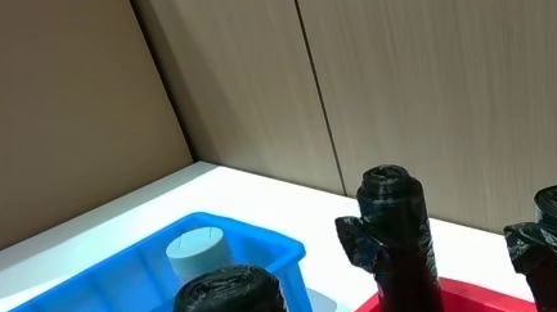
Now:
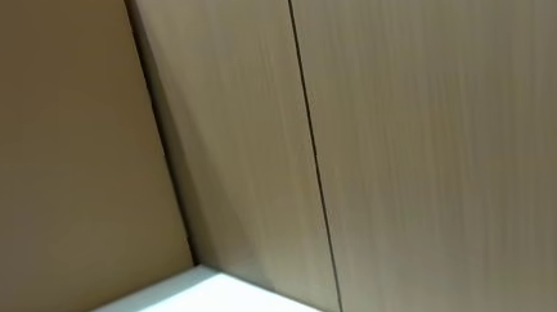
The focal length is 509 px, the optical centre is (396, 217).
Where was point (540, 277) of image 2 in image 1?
[552, 108]
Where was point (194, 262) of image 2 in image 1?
[193, 159]
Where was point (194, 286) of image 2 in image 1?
[194, 180]
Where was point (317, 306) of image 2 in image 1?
[319, 187]
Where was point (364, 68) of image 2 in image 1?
out of view
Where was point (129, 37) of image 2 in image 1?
out of view
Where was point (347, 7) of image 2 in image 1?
out of view
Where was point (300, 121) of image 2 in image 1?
out of view
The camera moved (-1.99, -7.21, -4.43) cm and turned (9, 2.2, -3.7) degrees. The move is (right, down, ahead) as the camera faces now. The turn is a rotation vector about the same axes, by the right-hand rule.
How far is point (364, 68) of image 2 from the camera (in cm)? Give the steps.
In image 1: out of view, so can't triangulate
Depth ~ 53.2 cm
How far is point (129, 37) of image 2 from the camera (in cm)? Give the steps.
In image 1: out of view, so can't triangulate
Depth ~ 79.9 cm
